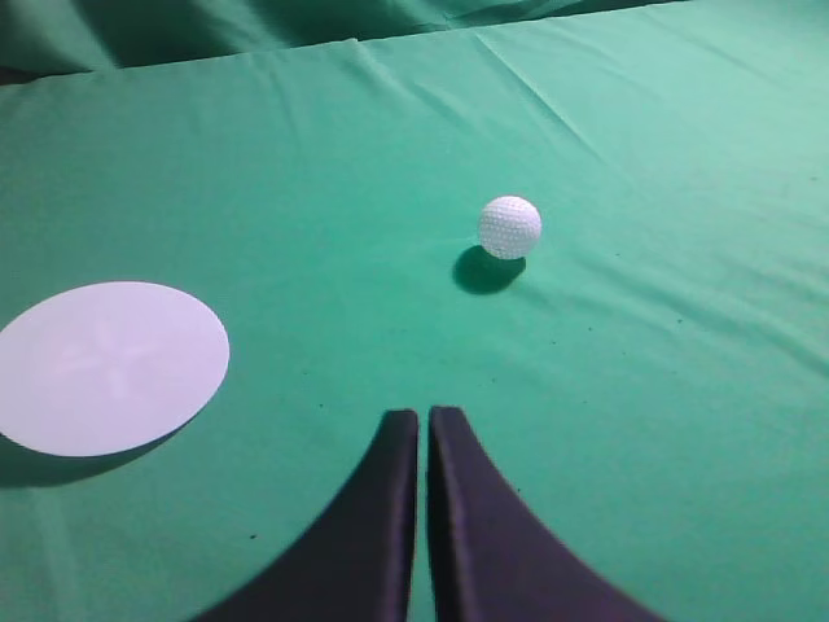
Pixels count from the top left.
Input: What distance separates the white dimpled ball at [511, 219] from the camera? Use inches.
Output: 15.0 in
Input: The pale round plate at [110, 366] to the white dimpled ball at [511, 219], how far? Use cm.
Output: 23.5 cm
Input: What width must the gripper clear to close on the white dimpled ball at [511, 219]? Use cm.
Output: 3.7 cm
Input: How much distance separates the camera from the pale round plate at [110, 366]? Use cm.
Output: 33.3 cm
